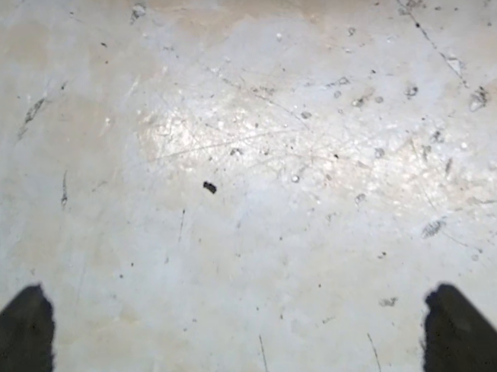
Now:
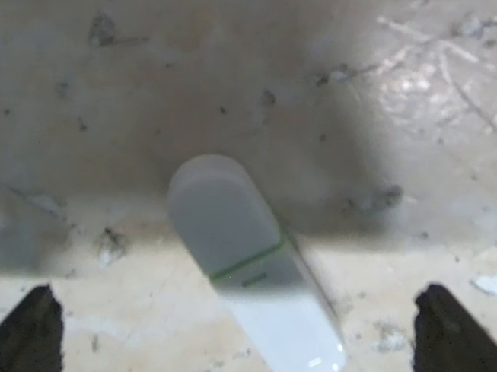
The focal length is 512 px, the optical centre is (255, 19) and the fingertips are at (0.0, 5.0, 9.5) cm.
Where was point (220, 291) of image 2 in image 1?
out of view
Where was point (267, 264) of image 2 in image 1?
out of view
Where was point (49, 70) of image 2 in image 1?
out of view
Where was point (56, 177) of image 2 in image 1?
[466, 51]
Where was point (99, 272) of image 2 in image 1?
[466, 115]
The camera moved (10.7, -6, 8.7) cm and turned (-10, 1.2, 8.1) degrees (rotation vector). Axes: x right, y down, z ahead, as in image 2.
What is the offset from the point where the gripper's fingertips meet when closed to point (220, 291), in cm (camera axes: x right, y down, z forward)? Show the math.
In image 1: out of view, so can't triangulate
Estimated depth ≈ 9.8 cm
Right of the camera ≈ -0.7 cm
Down from the camera ≈ 4.9 cm
From the fingertips = (right, down, depth) − fingertips = (-0.7, 4.9, 9.8) − (0.0, 5.0, 9.5) = (-0.7, -0.1, 0.3) cm
Between the fingers? yes
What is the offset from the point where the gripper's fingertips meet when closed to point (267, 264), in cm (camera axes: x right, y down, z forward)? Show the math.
In image 1: out of view, so can't triangulate
Estimated depth ≈ 9.8 cm
Right of the camera ≈ 0.2 cm
Down from the camera ≈ 4.4 cm
From the fingertips = (right, down, depth) − fingertips = (0.2, 4.4, 9.8) − (0.0, 5.0, 9.5) = (0.2, -0.6, 0.3) cm
Between the fingers? maybe
